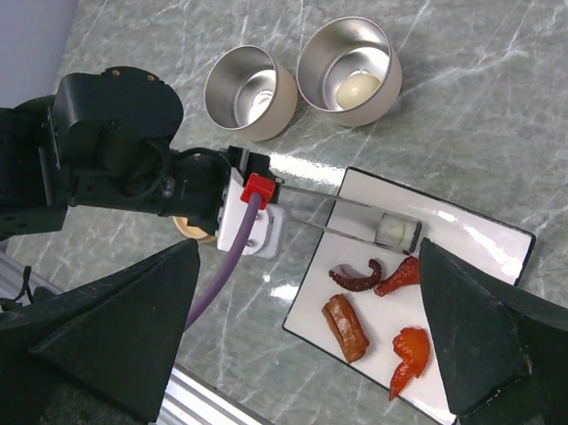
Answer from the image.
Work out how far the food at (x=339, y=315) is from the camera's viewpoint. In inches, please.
17.3
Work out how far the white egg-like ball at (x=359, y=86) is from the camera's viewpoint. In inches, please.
17.7
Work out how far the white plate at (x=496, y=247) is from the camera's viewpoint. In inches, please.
15.3
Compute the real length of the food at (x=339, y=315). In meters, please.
0.071
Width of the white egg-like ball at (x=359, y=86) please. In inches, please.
2.0
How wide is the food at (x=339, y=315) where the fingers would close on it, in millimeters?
32
